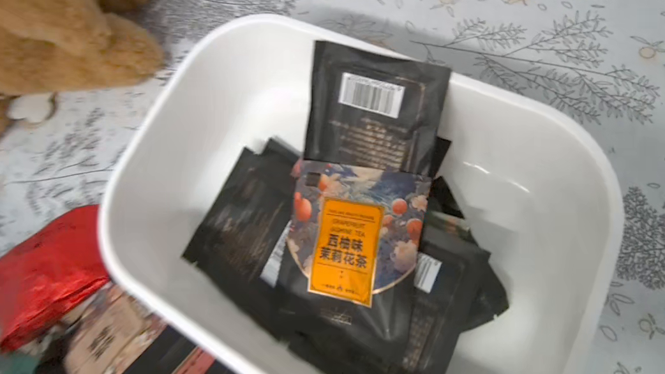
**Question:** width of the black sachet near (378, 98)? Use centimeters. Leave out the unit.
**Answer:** 7

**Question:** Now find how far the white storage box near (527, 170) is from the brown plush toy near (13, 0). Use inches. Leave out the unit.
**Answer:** 13

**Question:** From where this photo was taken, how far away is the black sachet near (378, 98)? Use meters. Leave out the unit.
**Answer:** 0.23

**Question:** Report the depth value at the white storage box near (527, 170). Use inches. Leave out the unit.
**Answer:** 9

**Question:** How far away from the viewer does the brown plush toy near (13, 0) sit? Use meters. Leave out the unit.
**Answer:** 0.26

